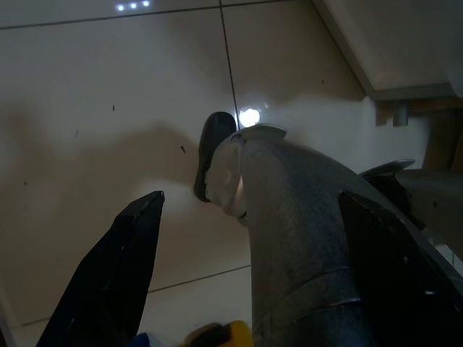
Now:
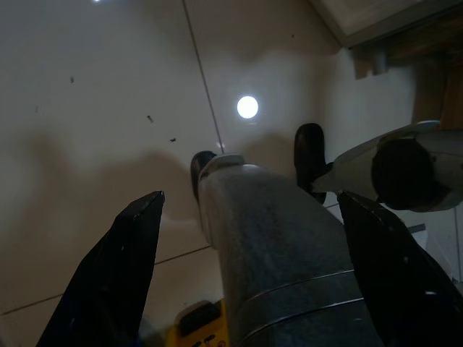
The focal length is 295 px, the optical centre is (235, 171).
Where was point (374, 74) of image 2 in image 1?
[394, 125]
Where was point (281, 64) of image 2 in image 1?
[309, 108]
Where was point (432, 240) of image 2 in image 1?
hidden
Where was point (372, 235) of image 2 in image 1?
on the gripper
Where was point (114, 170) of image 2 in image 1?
hidden
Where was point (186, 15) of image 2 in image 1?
[226, 56]
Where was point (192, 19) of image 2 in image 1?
[232, 59]
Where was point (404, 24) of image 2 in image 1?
[432, 92]
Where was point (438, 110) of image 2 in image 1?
[448, 160]
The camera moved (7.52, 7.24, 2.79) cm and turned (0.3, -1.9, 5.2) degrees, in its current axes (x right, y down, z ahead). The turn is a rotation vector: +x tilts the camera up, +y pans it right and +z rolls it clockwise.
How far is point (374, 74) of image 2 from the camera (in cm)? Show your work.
Match in image 1: (394, 125)
Lens distortion: small
Without the rotation = (394, 125) rotated by (-0.3, 1.9, -5.2) degrees = (402, 111)
Shift in y = 111 - 74 = 37 px
Pixels from centre = 111 - 171 = -60 px
Depth = (focal length * move down - pixels from centre * move ahead) / shift = (295 * 7.24 - (-60) * 2.79) / 37 = (2135.8 - (-167.4)) / 37 = 2303.2 / 37 = 62.2 cm
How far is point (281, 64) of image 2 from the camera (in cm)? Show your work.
Match in image 1: (309, 108)
Lens distortion: small
Without the rotation = (309, 108) rotated by (-0.3, 1.9, -5.2) degrees = (313, 102)
Shift in y = 102 - 64 = 38 px
Pixels from centre = 102 - 171 = -69 px
Depth = (focal length * move down - pixels from centre * move ahead) / shift = (295 * 7.24 - (-69) * 2.79) / 38 = (2135.8 - (-192.51)) / 38 = 2328.31 / 38 = 61.3 cm
